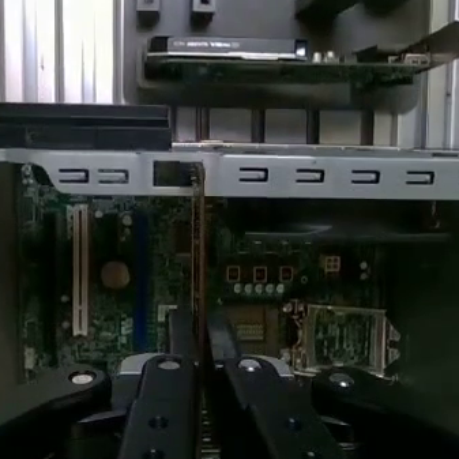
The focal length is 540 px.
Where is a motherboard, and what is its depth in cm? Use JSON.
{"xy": [108, 263], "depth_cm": 36.2}
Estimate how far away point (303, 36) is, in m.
0.366
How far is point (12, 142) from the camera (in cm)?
21.6
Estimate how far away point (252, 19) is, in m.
0.363
